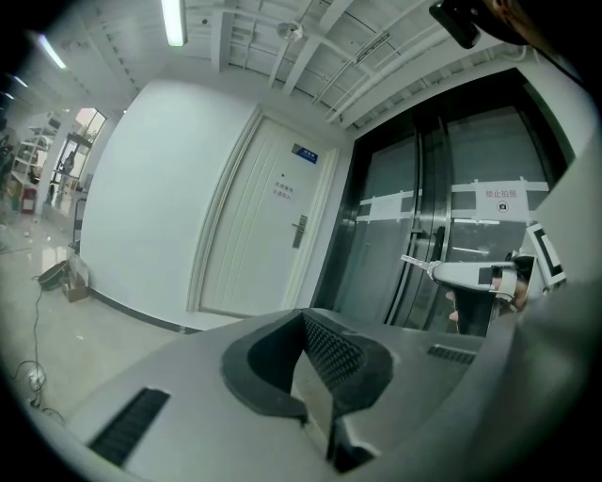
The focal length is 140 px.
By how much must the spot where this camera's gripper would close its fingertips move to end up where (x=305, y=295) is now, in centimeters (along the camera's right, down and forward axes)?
(3.3, 54.0, 136.8)

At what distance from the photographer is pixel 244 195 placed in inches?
47.78

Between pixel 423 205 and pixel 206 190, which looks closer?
pixel 423 205

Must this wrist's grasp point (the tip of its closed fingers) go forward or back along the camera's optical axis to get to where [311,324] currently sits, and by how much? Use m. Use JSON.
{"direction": "back", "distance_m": 0.019}

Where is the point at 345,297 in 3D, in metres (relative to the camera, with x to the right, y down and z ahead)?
(0.422, 0.542, 1.271)

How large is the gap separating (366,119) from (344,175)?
867 mm

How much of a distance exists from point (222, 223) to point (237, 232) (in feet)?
0.520

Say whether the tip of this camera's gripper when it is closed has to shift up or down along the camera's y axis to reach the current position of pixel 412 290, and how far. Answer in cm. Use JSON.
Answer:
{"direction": "down", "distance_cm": 26.5}

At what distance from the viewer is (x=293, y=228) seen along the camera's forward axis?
1411mm

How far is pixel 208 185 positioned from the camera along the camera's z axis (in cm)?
106.0

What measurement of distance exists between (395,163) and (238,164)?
57.47 inches

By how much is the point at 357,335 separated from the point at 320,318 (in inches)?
1.17

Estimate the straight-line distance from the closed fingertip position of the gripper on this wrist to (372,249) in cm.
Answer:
120.0

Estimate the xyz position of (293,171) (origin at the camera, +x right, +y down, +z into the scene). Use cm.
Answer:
(-8.5, -69.6, 135.7)

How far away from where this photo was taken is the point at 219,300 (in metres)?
1.193

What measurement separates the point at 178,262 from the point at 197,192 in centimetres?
63.2

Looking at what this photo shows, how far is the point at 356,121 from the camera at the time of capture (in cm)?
149.5

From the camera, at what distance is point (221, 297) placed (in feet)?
3.927

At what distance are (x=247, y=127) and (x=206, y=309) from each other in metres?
1.798

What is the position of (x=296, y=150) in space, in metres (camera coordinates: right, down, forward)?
(-0.049, -0.948, 1.346)

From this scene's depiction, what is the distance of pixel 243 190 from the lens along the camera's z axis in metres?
1.206

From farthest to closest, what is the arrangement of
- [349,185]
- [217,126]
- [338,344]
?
1. [349,185]
2. [217,126]
3. [338,344]

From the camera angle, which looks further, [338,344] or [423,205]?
[423,205]

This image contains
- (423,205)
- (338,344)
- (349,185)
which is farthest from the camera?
(349,185)

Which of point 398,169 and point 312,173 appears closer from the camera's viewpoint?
point 398,169

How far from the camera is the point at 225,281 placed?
1205mm

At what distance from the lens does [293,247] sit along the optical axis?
142.4 cm
